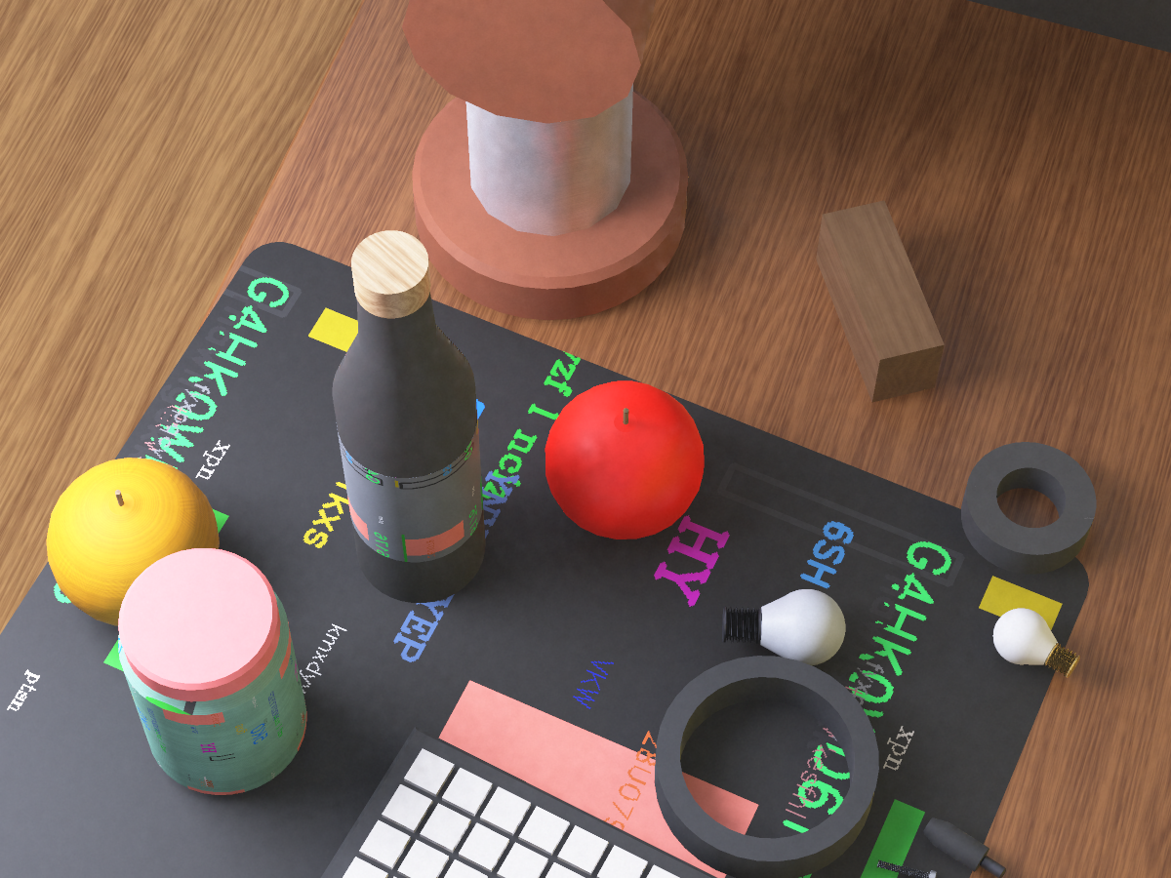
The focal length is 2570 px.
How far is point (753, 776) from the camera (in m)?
1.137
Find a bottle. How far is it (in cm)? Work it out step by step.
Pixel: (408, 431)
Opposite edges: (336, 426), (476, 406)
Span in the image = sqrt((476 - 336)**2 + (426 - 406)**2) = 141 px
True span ~ 5.9 cm
Depth = focal length * true span / span in the image = 2570 * 5.9 / 141 = 107.5 cm
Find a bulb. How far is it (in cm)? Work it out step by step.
Pixel: (791, 626)
Opposite edges: (775, 653), (791, 592)
Span in the image = sqrt((791 - 775)**2 + (653 - 592)**2) = 63 px
True span ~ 2.8 cm
Depth = focal length * true span / span in the image = 2570 * 2.8 / 63 = 114.2 cm
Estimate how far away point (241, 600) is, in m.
1.059
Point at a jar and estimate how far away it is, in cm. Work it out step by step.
Pixel: (212, 670)
Opposite edges: (134, 698), (291, 644)
Span in the image = sqrt((291 - 134)**2 + (698 - 644)**2) = 166 px
True span ~ 6.8 cm
Depth = focal length * true span / span in the image = 2570 * 6.8 / 166 = 105.3 cm
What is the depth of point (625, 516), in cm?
115.5
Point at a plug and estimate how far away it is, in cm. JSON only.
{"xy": [961, 847], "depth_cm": 110.8}
